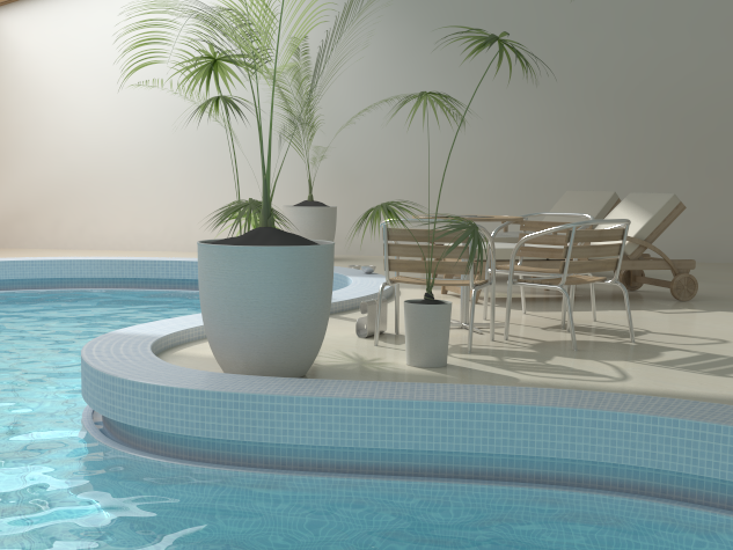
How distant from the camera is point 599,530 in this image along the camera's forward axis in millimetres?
3596

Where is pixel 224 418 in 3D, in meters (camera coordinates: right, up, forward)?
(-0.59, -0.59, 4.18)

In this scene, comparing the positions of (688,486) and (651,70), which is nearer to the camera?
(688,486)

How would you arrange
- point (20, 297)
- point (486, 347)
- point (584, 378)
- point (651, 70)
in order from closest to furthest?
point (584, 378)
point (486, 347)
point (20, 297)
point (651, 70)

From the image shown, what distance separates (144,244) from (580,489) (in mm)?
10299

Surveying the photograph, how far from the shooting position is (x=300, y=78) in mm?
12483

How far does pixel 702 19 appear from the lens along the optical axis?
12530mm

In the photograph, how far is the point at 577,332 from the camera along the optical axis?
259 inches

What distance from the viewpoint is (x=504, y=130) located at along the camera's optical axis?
12.9 metres

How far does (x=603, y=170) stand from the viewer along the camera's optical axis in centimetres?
1280

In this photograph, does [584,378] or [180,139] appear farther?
[180,139]

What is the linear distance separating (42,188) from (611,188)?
741cm

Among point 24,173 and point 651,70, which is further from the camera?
point 24,173

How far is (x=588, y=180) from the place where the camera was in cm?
1283

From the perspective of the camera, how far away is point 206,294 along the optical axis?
4.74m

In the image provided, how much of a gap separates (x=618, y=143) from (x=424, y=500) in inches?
379

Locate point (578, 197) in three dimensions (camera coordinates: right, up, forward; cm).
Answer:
(217, 79, 1079)

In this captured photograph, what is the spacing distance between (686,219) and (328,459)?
9.52 metres

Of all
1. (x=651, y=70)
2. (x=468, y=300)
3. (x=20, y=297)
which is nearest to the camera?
(x=468, y=300)

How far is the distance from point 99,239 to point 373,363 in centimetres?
908

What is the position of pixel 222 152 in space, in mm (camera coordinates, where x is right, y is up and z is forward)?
(-1871, 1598, 13313)

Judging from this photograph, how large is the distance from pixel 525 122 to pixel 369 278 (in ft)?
14.9

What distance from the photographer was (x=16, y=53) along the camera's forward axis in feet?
44.3
